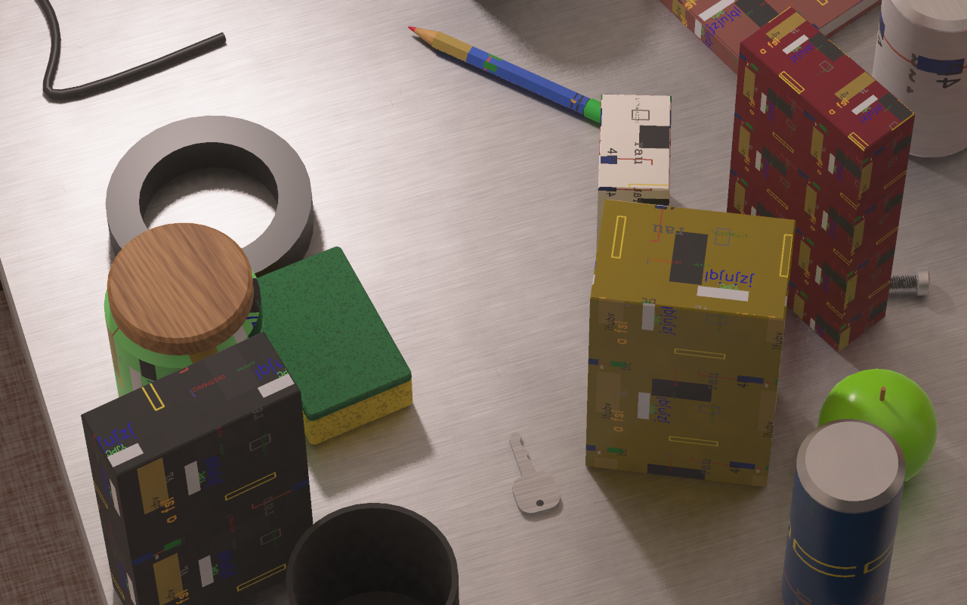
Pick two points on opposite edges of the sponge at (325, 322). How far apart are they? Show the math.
Actual size: about 9.7 cm
Edge pixels: (300, 261), (366, 423)
Size in the image = sqrt((366 - 300)^2 + (423 - 261)^2) = 175 px
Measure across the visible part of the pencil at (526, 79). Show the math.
Actual size: about 12.4 cm
Edge pixels: (408, 27), (600, 112)
Size in the image = sqrt((600 - 408)^2 + (112 - 27)^2) = 210 px
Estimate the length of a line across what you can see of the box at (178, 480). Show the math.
Actual size: about 10.5 cm
Edge pixels: (96, 496), (306, 457)
Size in the image = sqrt((306 - 96)^2 + (496 - 457)^2) = 214 px
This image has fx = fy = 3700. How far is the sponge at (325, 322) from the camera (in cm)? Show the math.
Depth = focal length * actual size / size in the image = 3700 * 9.7 / 175 = 205.1 cm
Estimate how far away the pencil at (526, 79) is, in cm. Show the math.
Depth = focal length * actual size / size in the image = 3700 * 12.4 / 210 = 218.5 cm
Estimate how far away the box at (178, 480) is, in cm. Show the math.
Depth = focal length * actual size / size in the image = 3700 * 10.5 / 214 = 181.5 cm
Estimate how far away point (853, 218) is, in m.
1.88
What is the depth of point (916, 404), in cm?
190.4
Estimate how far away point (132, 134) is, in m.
2.07
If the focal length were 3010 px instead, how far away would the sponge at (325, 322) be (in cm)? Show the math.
Depth = focal length * actual size / size in the image = 3010 * 9.7 / 175 = 166.8 cm
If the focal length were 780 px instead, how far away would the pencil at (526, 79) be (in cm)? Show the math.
Depth = focal length * actual size / size in the image = 780 * 12.4 / 210 = 46.1 cm
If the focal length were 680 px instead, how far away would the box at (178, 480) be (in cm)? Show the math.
Depth = focal length * actual size / size in the image = 680 * 10.5 / 214 = 33.4 cm
